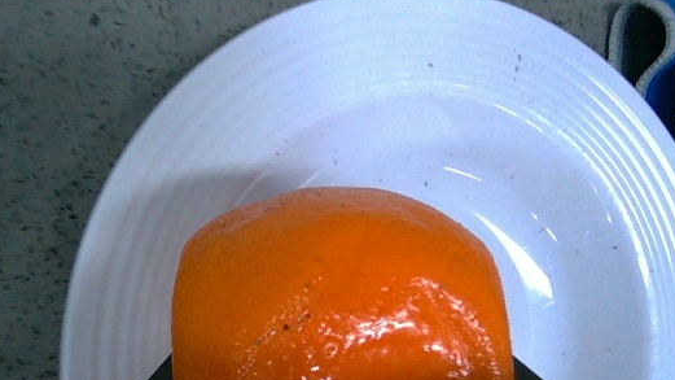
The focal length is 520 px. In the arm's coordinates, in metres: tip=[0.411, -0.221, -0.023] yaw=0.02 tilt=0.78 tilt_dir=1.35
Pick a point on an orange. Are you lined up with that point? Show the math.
Orange: at (343, 354)
Going straight down, the gripper lands at: (339, 353)
Offset right in the image ≈ -0.010 m
Offset up in the image ≈ -0.002 m
Image right, in the arm's axes = (cos(yaw), sin(yaw)) = (cos(0.02), sin(0.02)) = (1.000, 0.020)
Image up, in the arm's axes = (-sin(yaw), cos(yaw)) = (-0.020, 1.000)
Move = offset right × image right + offset up × image up = -0.010 × (1.000, 0.020) + (-0.002) × (-0.020, 1.000) = (-0.010, -0.002) m
Target = tip + move = (0.411, -0.221) + (-0.010, -0.002) = (0.401, -0.223) m
Distance to move = √((-0.010)² + (-0.002)²) = 0.010 m
Lined up (within 0.02 m)? 0.010 < 0.02, so yes
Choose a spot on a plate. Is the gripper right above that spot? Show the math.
Plate: at (441, 96)
Going straight down, the gripper lands at: (339, 353)
Offset right in the image ≈ 0.049 m
Offset up in the image ≈ 0.085 m
Image right, in the arm's axes = (cos(yaw), sin(yaw)) = (cos(0.02), sin(0.02)) = (1.000, 0.020)
Image up, in the arm's axes = (-sin(yaw), cos(yaw)) = (-0.020, 1.000)
Move = offset right × image right + offset up × image up = 0.049 × (1.000, 0.020) + 0.085 × (-0.020, 1.000) = (0.047, 0.086) m
Target = tip + move = (0.411, -0.221) + (0.047, 0.086) = (0.458, -0.135) m
Distance to move = √(0.047² + 0.086²) = 0.098 m
Lined up (within 0.02 m)? 0.098 ≥ 0.02, so no
